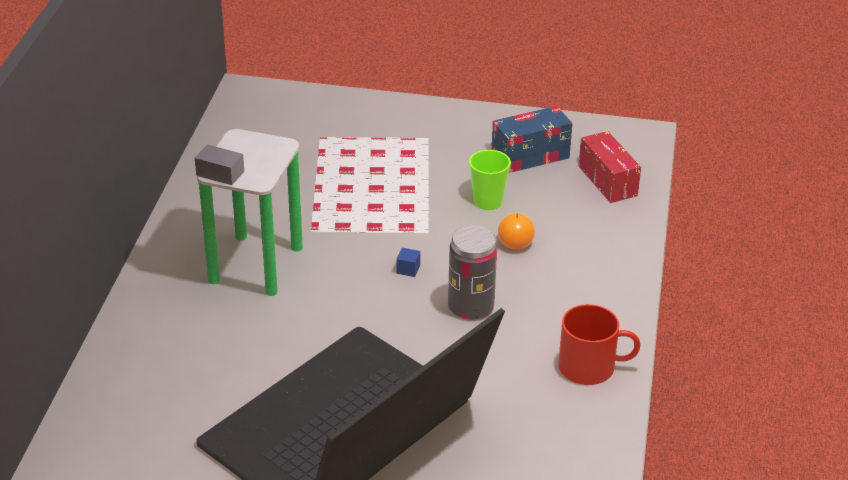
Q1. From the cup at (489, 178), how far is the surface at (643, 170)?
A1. ~1.1 ft

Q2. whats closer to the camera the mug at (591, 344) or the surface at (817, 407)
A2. the mug at (591, 344)

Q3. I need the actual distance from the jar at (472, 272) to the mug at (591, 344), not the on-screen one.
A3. ~0.8 ft

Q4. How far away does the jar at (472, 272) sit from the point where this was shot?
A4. ~8.3 ft

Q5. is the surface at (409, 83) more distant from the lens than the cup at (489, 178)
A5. yes

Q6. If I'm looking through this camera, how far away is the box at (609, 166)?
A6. ~9.3 ft

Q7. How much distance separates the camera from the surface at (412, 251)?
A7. ~8.8 ft

